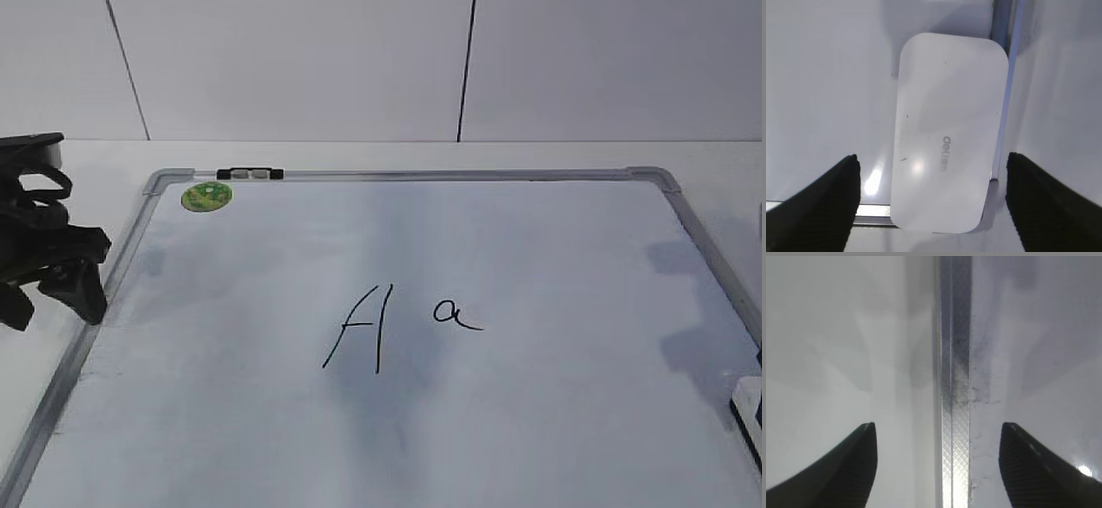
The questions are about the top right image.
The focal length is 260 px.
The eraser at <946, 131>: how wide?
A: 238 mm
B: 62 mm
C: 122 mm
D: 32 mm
B
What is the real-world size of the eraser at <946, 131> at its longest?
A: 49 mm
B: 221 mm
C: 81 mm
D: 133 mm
D
